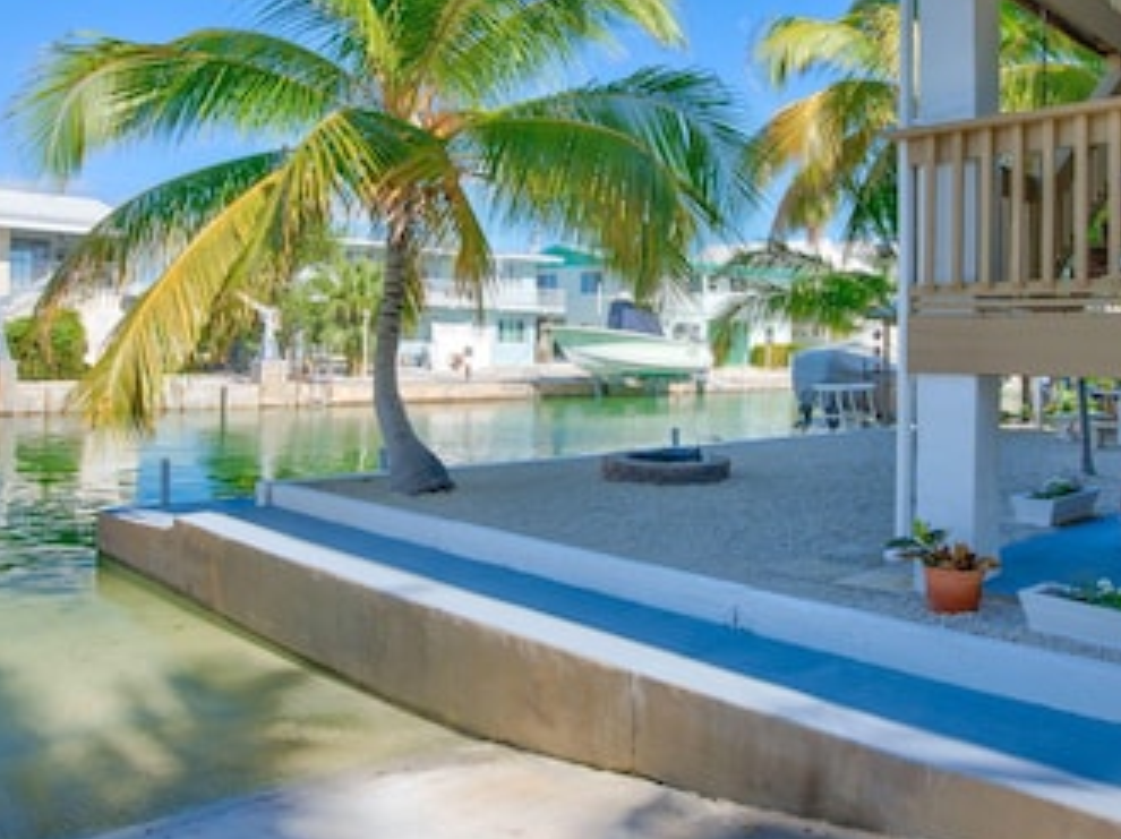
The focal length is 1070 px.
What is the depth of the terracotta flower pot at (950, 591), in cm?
485.9
